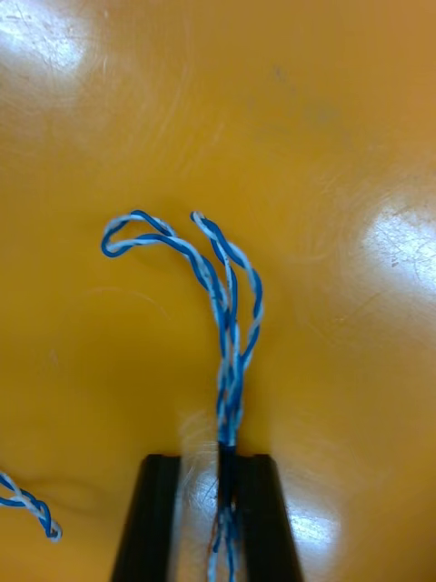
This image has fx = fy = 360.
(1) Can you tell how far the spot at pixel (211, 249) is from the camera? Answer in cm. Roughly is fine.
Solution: Around 8 cm.
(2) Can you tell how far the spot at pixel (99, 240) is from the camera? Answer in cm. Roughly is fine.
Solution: Around 8 cm.
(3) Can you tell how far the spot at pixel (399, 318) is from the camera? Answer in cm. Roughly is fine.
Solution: Around 9 cm.
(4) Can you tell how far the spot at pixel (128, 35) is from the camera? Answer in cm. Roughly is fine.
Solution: Around 7 cm.
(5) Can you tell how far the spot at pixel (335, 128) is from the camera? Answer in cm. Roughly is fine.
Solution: Around 8 cm.
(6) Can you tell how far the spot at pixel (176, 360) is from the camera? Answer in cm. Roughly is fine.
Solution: Around 9 cm.
